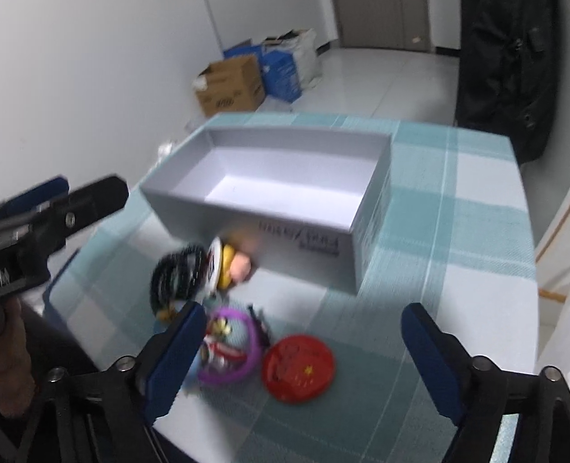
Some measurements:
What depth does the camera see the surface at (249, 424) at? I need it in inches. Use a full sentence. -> The surface at (249, 424) is at a depth of 5.1 inches.
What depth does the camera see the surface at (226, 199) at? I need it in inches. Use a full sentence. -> The surface at (226, 199) is at a depth of 10.6 inches.
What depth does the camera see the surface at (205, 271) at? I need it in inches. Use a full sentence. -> The surface at (205, 271) is at a depth of 7.6 inches.
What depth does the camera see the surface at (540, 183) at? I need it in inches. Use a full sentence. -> The surface at (540, 183) is at a depth of 12.8 inches.
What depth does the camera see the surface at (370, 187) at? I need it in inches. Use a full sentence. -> The surface at (370, 187) is at a depth of 5.7 inches.
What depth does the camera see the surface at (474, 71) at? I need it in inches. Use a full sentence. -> The surface at (474, 71) is at a depth of 12.2 inches.
